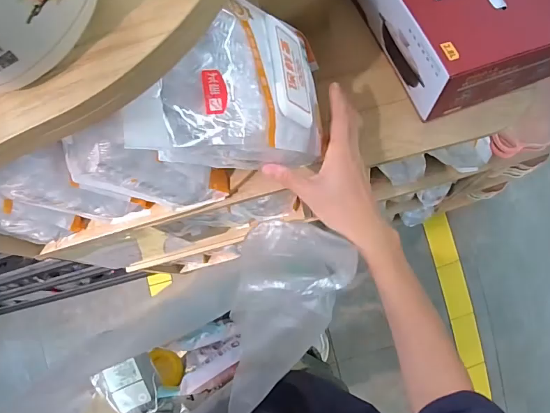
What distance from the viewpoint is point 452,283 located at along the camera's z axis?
1531 millimetres

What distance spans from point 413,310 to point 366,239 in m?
0.090

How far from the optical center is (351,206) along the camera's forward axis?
1.387 feet

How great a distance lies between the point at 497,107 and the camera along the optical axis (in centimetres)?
50.8

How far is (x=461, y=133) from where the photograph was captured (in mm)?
520

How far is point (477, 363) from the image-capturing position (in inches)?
58.11

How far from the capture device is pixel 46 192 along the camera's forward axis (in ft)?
1.197

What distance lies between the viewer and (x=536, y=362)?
4.872 feet

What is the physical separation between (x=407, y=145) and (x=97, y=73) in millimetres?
400

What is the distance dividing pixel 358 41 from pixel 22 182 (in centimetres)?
46.2

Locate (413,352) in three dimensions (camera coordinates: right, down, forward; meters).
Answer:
(0.146, 0.150, 0.412)

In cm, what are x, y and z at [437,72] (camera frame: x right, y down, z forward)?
(17.3, -14.1, 41.5)

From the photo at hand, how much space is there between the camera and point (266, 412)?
518mm

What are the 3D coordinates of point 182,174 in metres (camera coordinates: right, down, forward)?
(-0.096, -0.034, 0.439)

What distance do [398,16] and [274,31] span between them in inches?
6.11

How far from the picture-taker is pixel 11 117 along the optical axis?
0.228 m
